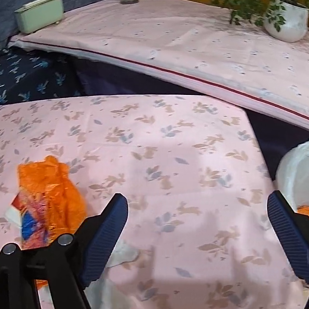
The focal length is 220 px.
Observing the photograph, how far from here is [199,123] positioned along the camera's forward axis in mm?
364

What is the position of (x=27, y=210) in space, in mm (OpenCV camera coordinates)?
(-154, 69, 224)

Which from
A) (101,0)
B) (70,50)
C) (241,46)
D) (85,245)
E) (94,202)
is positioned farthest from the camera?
(101,0)

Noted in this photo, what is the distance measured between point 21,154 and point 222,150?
1.105ft

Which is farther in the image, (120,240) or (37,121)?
(37,121)

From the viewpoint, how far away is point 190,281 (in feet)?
0.676

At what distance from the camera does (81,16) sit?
758mm

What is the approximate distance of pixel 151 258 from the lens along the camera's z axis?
8.92 inches

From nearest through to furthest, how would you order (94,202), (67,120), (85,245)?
(85,245)
(94,202)
(67,120)

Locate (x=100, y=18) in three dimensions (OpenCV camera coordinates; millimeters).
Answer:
(-236, -512, 711)

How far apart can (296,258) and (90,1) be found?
1.277 m

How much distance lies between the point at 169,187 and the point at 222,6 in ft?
3.118

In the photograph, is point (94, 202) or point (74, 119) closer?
point (94, 202)

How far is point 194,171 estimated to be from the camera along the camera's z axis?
299 mm

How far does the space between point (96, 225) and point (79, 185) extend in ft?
0.721

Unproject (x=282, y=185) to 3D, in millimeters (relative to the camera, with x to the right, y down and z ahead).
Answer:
(163, 44, 247)

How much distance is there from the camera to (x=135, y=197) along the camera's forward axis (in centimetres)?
28.0

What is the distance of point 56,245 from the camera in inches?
3.04

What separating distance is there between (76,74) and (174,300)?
0.807 meters

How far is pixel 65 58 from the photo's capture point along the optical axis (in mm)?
691

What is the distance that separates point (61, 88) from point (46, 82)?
79 mm

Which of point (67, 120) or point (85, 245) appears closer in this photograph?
point (85, 245)

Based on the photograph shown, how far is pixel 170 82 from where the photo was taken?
0.436 m
